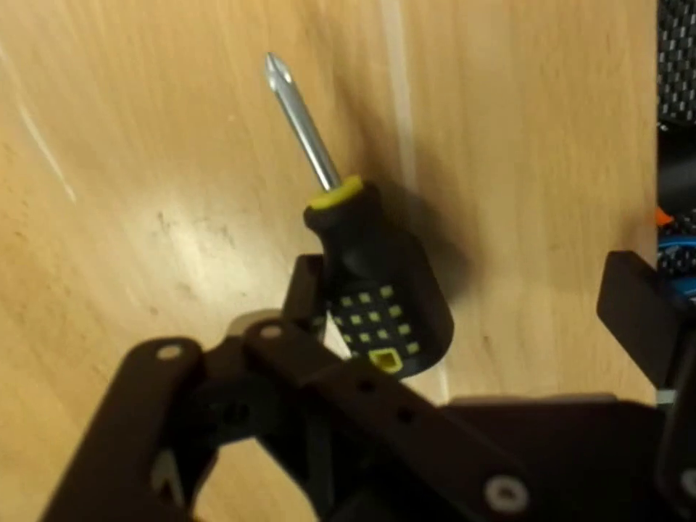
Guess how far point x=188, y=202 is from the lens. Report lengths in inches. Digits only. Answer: 7.6
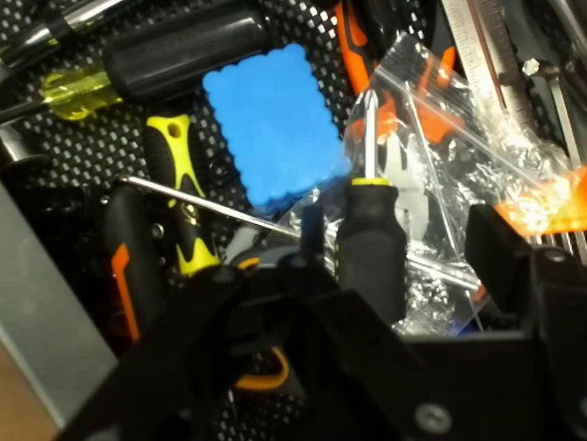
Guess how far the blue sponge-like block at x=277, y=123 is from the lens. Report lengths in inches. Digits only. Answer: 7.8
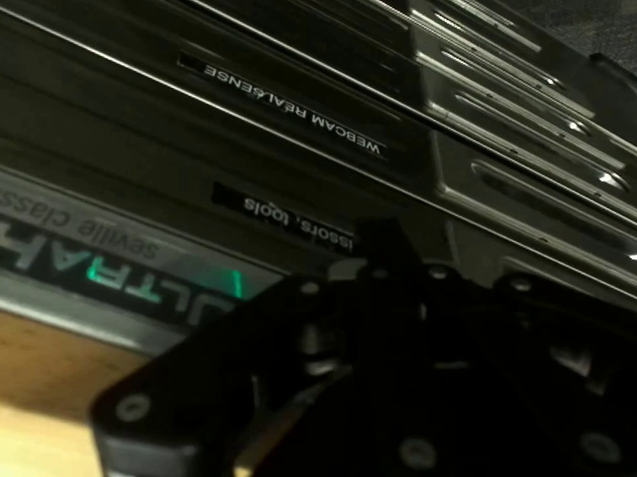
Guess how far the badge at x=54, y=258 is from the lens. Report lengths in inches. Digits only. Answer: 4.8
